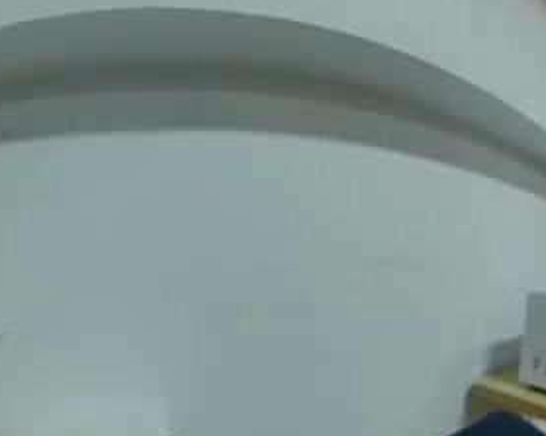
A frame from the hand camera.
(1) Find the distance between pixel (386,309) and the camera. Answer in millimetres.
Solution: 686 millimetres
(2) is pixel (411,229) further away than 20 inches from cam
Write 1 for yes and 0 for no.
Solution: 1
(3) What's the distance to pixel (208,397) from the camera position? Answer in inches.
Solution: 19.3 inches
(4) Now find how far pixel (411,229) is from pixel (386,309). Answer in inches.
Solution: 8.1 inches
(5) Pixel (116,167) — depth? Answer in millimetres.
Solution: 516 millimetres
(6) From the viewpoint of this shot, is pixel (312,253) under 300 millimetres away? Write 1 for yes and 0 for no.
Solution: 0
